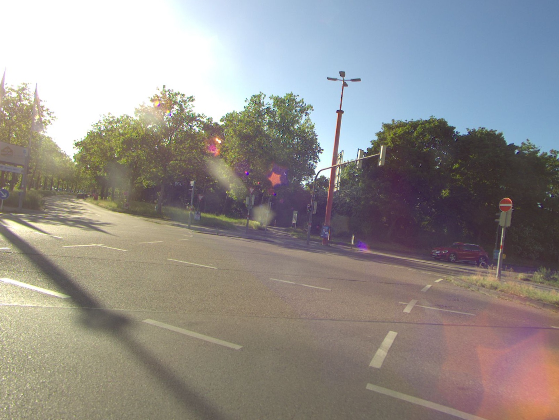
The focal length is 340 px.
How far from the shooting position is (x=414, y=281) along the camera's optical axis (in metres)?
10.4

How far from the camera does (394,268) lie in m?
14.3

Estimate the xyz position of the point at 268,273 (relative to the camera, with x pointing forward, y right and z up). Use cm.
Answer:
(874, -28, -154)

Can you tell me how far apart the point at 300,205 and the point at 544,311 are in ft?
144

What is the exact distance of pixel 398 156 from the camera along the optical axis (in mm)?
31770

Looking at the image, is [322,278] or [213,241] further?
[213,241]

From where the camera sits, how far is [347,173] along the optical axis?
7494 cm

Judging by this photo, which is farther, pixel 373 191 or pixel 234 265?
pixel 373 191

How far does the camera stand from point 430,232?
38114 mm

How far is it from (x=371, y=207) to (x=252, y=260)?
86.3 ft

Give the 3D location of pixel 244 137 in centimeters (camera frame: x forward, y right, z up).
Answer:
(4159, -407, 822)

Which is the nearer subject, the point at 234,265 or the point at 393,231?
the point at 234,265

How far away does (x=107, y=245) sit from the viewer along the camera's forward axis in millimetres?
10371

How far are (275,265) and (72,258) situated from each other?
510 centimetres

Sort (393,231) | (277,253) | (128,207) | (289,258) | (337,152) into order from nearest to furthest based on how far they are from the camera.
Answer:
(289,258) < (277,253) < (337,152) < (393,231) < (128,207)

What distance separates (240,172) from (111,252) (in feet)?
114

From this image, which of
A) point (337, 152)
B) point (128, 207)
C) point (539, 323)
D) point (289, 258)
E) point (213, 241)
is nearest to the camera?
point (539, 323)

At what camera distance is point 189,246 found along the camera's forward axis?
42.5 ft

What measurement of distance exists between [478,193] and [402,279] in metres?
27.6

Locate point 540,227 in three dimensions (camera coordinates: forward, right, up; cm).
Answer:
(3995, 3186, -206)

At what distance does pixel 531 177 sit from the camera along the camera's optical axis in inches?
1235

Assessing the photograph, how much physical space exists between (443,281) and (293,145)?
35301 mm

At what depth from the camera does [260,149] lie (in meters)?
43.1
